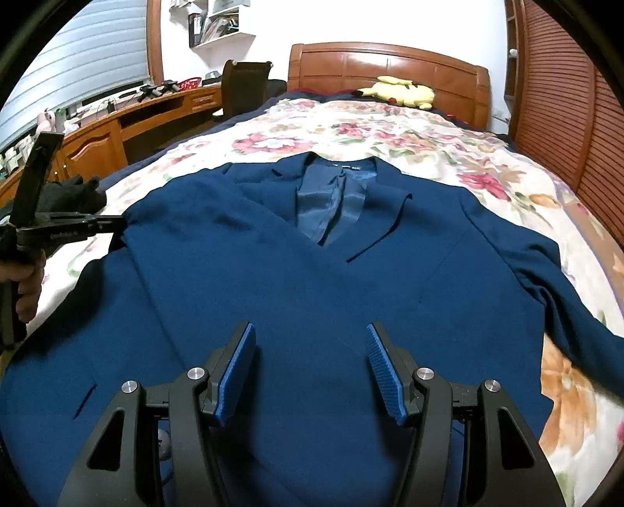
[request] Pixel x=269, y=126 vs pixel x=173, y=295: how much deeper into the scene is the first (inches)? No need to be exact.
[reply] 20 in.
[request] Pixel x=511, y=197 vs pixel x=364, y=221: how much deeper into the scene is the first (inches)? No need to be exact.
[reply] 3 in.
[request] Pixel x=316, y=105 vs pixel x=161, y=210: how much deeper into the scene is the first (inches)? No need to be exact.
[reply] 36 in.
